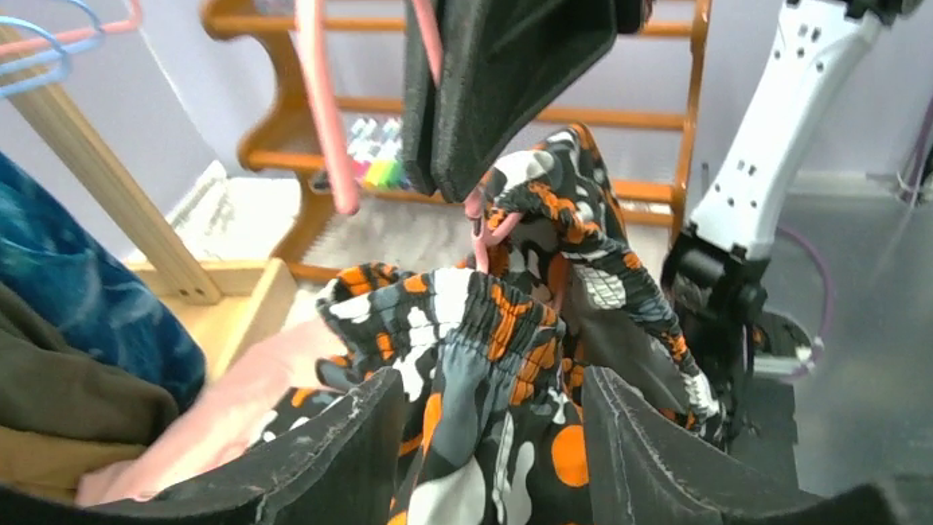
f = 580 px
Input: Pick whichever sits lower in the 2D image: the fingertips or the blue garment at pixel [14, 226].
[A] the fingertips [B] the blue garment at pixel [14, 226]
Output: A
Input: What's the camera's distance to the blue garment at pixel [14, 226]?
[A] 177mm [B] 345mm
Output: B
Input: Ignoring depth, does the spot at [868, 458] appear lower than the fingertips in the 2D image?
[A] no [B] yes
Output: B
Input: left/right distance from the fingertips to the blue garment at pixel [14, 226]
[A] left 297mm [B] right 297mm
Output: A
